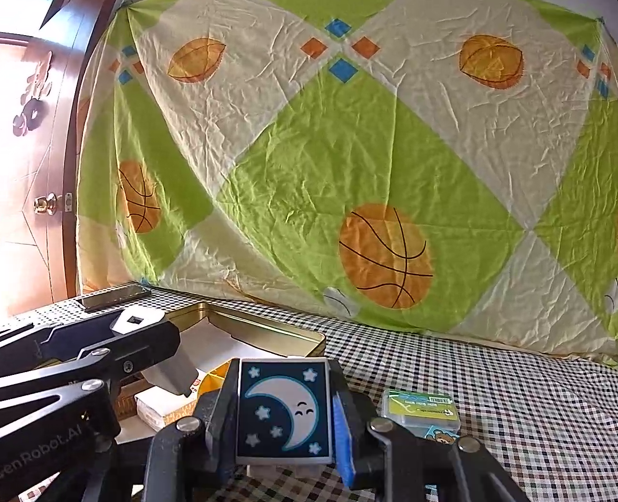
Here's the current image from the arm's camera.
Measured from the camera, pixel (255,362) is 95 millimeters away.
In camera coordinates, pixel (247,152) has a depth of 484 millimeters.
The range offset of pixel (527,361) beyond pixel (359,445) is 300 millimeters.
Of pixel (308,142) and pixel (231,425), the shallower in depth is pixel (231,425).
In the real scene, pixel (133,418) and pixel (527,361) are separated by 549 millimeters, point to point.
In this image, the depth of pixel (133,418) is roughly 191 millimeters.
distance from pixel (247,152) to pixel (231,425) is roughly 473 millimeters
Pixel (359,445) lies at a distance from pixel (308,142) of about 450 millimeters.
